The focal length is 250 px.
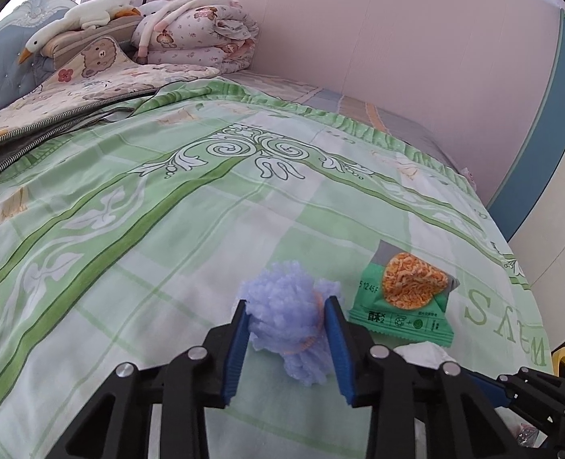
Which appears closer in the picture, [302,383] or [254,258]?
[302,383]

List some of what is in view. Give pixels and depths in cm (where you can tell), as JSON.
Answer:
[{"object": "plush goose", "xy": [81, 20]}, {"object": "yellow tape roll", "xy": [564, 360]}, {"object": "lilac foam net", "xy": [288, 322]}, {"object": "folded bear-print quilt", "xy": [67, 87]}, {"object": "pink wall", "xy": [407, 52], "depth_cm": 99.0}, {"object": "green snack packet", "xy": [407, 297], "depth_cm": 13.9}]

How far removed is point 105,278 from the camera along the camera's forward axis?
0.452ft

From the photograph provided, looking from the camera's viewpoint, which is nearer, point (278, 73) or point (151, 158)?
point (151, 158)

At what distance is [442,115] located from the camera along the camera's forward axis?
3.665 ft

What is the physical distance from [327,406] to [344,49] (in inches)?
61.47

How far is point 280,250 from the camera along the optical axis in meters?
0.197

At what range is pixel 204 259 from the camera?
0.174m

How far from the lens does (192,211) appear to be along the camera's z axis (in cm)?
21.0

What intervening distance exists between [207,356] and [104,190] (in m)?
0.227

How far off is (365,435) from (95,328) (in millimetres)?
171

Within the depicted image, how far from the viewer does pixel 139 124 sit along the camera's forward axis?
13.92 inches

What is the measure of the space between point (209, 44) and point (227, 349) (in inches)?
50.68

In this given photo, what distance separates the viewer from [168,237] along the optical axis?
182 millimetres

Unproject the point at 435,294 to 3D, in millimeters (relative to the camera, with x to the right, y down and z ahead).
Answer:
(104, 42, 140)

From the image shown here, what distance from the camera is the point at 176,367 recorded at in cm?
6.5

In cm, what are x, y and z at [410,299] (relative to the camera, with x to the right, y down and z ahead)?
(8.2, 4.4, 13.9)
